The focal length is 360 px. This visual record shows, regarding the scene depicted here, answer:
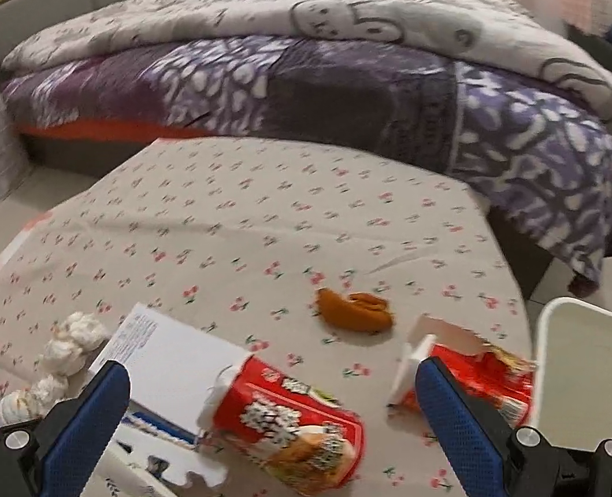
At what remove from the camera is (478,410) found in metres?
0.079

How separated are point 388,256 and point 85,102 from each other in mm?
776

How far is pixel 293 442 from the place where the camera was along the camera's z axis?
0.525 feet

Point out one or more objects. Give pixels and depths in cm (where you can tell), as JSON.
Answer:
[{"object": "bed", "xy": [338, 74], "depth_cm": 43.9}, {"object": "brown scrap", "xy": [355, 311], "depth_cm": 25.8}, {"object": "torn red carton", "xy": [471, 380]}, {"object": "white trash bin", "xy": [609, 403]}, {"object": "red snack canister", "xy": [292, 426], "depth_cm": 16.4}]

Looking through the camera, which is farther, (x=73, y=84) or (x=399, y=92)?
(x=73, y=84)

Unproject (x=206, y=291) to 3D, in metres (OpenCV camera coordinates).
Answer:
(-0.086, 0.037, 0.298)

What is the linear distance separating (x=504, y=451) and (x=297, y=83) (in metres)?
0.483

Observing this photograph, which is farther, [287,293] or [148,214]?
[148,214]

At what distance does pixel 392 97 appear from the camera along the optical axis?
1.355 feet

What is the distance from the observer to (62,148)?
942mm

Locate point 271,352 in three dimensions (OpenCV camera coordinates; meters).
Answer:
(-0.025, 0.078, 0.257)

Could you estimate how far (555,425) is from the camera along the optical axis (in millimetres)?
338

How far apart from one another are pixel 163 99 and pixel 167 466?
1.947ft

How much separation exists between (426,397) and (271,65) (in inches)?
19.76

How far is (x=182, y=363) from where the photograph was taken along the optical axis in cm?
24.2

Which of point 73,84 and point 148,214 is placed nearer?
point 148,214

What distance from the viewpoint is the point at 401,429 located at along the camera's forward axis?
0.687 ft

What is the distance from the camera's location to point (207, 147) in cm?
47.2
